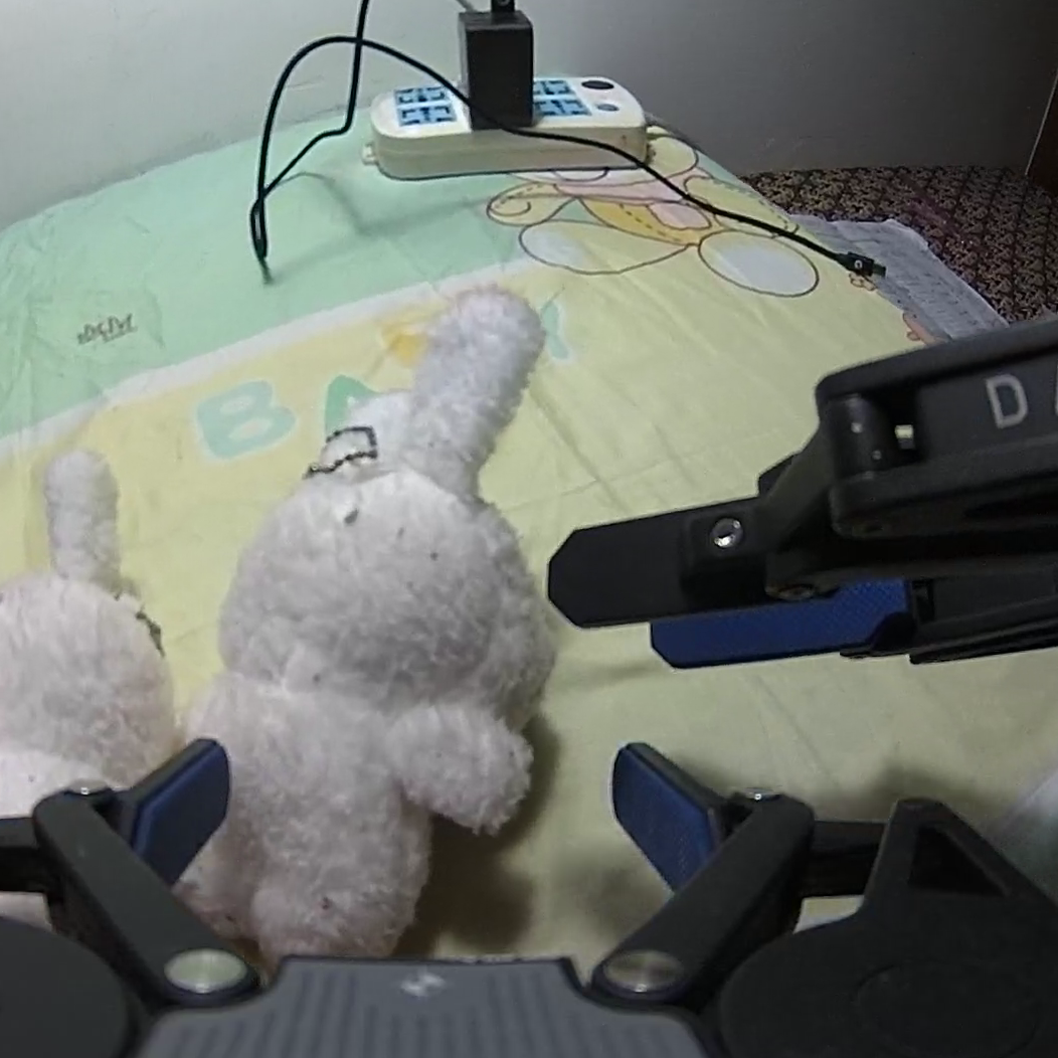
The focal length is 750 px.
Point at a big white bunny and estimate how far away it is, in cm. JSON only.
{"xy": [374, 648], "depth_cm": 15.4}
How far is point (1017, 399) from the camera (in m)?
0.059
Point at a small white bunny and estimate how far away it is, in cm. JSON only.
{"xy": [44, 667], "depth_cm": 14.8}
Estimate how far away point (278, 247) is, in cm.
36.3
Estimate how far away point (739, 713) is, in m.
0.206
